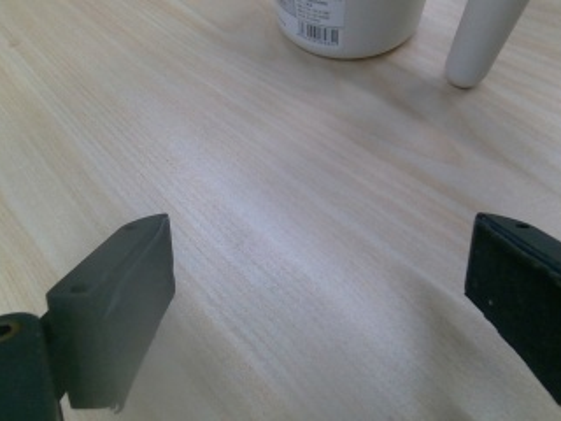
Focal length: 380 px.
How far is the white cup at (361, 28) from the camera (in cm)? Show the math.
Actual size ≈ 6.0 cm
Endpoints: (283, 28), (416, 28)
Apparent size = 416 - 283 = 133 px
Depth = focal length × actual size / apparent size = 380 × 6.0 / 133 = 17.1 cm
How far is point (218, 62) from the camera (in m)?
0.179
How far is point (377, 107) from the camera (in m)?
0.159
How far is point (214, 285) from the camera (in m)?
0.124
